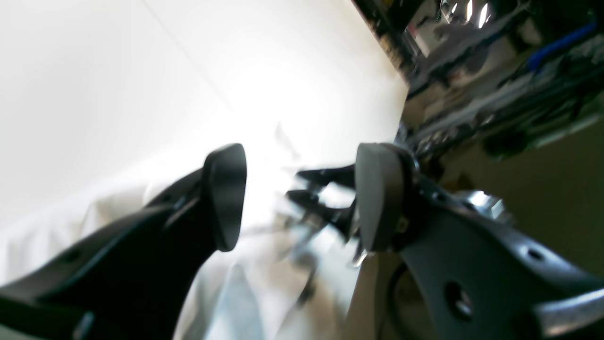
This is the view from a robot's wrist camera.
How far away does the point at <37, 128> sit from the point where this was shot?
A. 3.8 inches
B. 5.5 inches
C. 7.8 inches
C
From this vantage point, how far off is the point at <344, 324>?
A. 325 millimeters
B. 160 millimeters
A
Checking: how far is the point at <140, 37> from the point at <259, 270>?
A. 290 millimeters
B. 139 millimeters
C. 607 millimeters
A
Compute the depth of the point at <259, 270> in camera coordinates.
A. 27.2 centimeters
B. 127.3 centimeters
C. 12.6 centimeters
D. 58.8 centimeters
A
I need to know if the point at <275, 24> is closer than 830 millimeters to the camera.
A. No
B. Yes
B
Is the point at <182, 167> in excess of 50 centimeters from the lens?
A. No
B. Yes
A
